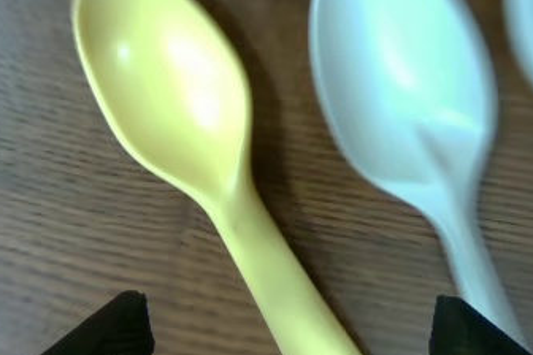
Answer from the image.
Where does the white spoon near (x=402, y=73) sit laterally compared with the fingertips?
2.5 cm to the right
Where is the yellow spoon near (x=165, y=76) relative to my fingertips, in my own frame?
2.8 cm to the left, 3.4 cm up and 3.9 cm forward
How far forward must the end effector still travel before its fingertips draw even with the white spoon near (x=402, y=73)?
about 3.8 cm
